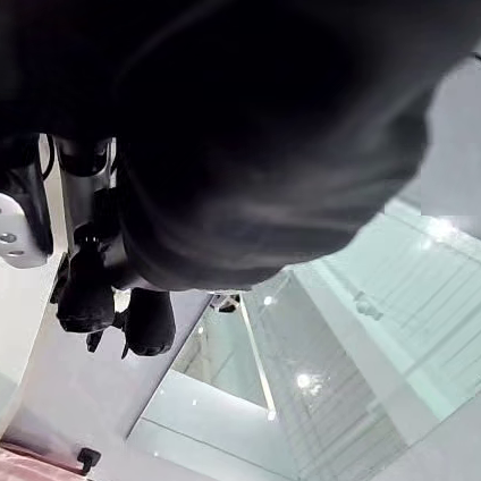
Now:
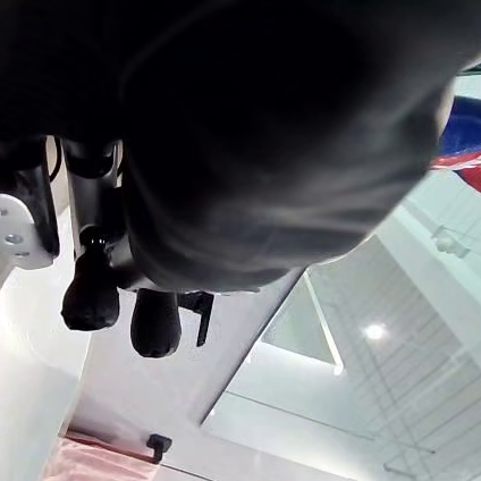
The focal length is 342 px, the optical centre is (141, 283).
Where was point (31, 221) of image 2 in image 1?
on the gripper
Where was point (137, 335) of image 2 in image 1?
on the gripper
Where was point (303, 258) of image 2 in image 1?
on the gripper
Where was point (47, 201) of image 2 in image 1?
on the gripper
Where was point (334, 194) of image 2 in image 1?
on the gripper
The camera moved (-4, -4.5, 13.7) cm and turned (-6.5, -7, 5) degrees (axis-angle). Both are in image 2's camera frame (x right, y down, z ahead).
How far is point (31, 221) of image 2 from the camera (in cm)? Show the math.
Same point in image 1: it moves with the camera, so can't triangulate
Estimated depth ~ 10.4 cm
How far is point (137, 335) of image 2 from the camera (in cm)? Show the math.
Same point in image 1: it moves with the camera, so can't triangulate
Estimated depth ~ 11.8 cm
